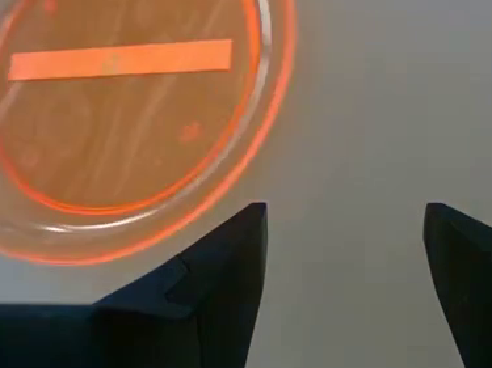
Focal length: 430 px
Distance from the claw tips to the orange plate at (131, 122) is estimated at 4.0 inches.
